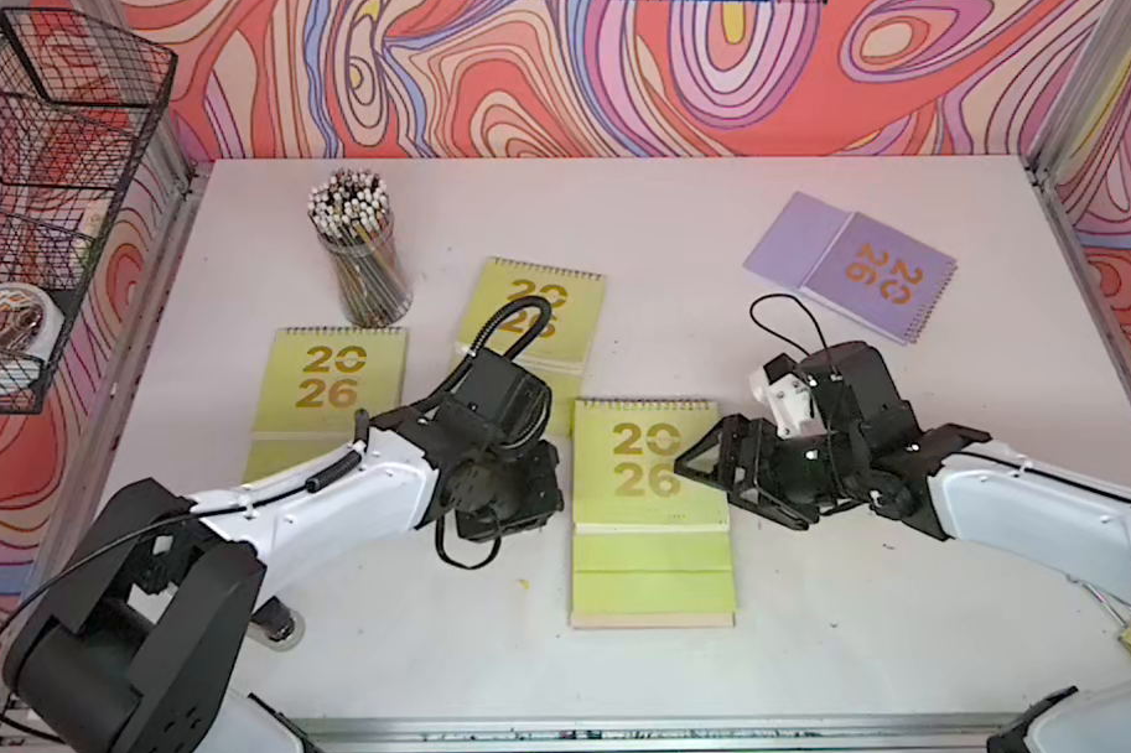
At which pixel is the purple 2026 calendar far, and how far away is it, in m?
(854, 263), 1.108 m
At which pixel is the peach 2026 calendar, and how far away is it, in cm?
(582, 621), 84.9 cm
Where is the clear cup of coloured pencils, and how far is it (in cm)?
(352, 211), 92.7 cm
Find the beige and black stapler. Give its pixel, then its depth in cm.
(270, 623), 80.7 cm
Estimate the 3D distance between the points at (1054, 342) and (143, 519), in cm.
97.1
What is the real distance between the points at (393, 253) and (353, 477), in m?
0.47
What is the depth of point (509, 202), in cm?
124.7
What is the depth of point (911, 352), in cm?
104.2
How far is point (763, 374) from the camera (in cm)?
87.2
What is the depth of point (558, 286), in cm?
109.1
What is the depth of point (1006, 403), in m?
0.99
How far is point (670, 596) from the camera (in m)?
0.85
